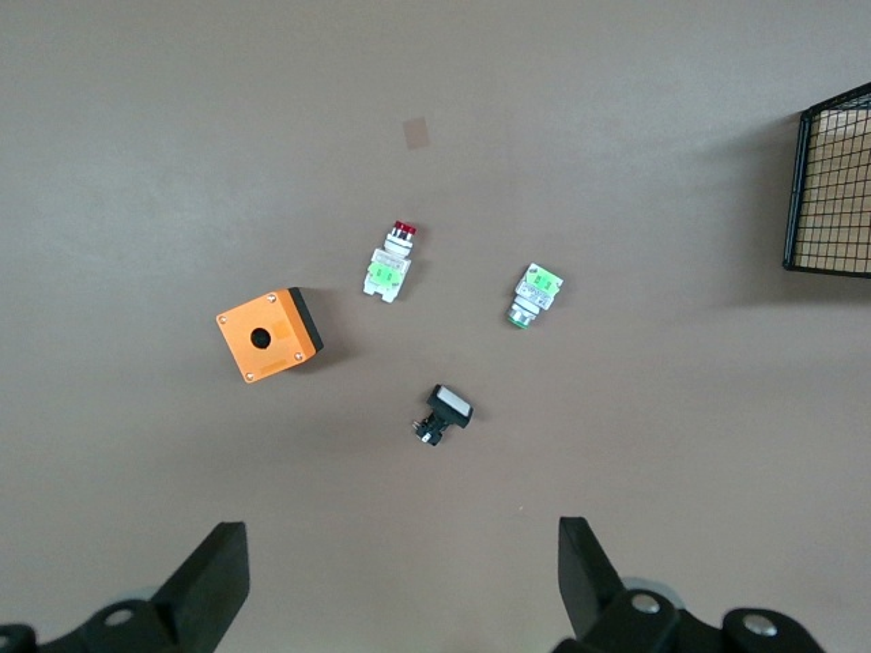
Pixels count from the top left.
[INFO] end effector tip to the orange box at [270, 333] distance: 40.5 centimetres.
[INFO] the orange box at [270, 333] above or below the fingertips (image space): Above.
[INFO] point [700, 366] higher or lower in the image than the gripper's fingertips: Higher.
